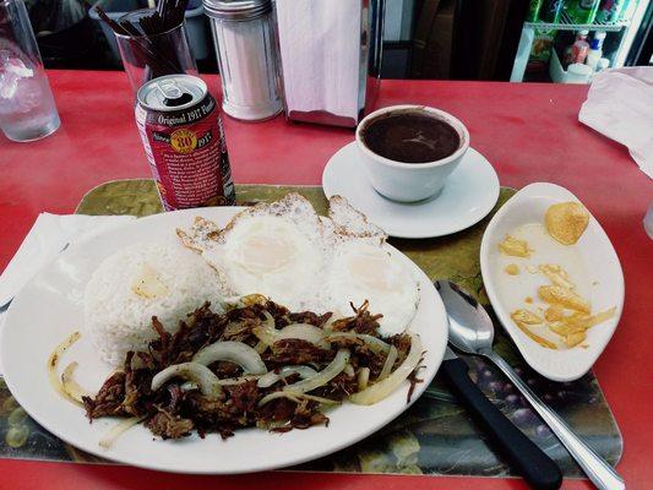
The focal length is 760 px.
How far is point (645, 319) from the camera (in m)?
0.563
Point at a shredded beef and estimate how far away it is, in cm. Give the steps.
Pixel: (245, 395)
Endpoints: (83, 399), (409, 343)
Span in pixels = √((409 - 83)² + (399 - 343)²) = 331 px
Physical span ≈ 21.1 cm
Depth = focal length × physical span / span in pixels = 760 × 21.1 / 331 = 48.4 cm
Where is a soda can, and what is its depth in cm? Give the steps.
Pixel: (184, 142)
Endpoints: (163, 76), (205, 205)
Span in pixels = √((205 - 163)² + (205 - 76)²) = 136 px
Physical span ≈ 10.1 cm
Depth = focal length × physical span / span in pixels = 760 × 10.1 / 136 = 56.4 cm
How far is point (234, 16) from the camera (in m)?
0.689
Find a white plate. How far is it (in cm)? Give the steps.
Pixel: (524, 283)
Endpoints: (522, 190), (586, 371)
Span in pixels = √((586 - 522)² + (371 - 190)²) = 192 px
Physical span ≈ 14.4 cm
Depth = focal length × physical span / span in pixels = 760 × 14.4 / 192 = 57.0 cm
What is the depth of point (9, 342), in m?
0.506
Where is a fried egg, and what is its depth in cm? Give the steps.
Pixel: (272, 254)
Endpoints: (202, 255), (324, 252)
Span in pixels = √((324 - 202)² + (255 - 252)²) = 122 px
Physical span ≈ 9.0 cm
Depth = focal length × physical span / span in pixels = 760 × 9.0 / 122 = 56.1 cm
